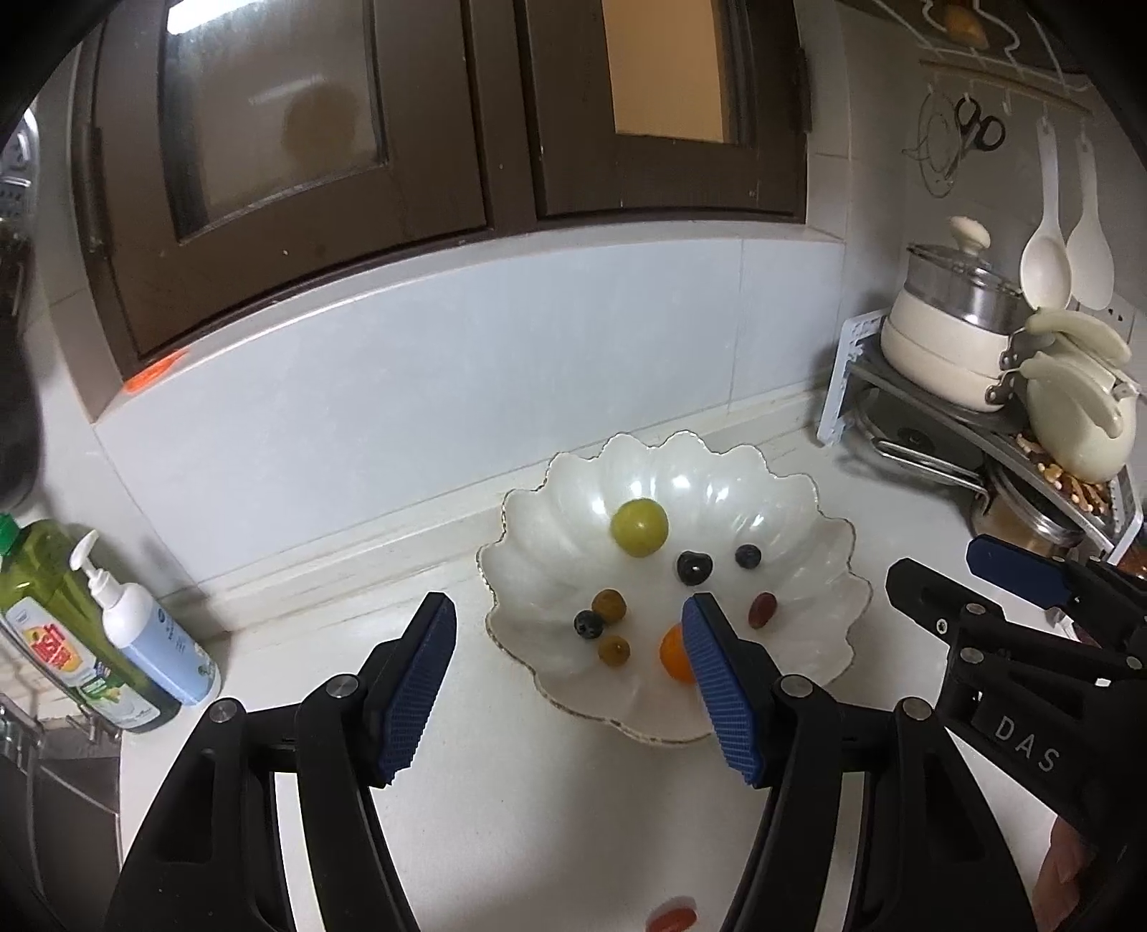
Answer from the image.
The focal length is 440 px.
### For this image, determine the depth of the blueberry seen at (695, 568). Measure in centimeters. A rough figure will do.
~34 cm

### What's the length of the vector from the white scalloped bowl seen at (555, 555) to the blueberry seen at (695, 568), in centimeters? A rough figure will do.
~12 cm

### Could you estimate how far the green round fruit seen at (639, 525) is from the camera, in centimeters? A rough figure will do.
~37 cm

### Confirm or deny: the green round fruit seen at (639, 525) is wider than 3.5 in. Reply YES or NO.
NO

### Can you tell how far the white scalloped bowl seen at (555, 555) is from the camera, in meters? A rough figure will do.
~0.37 m

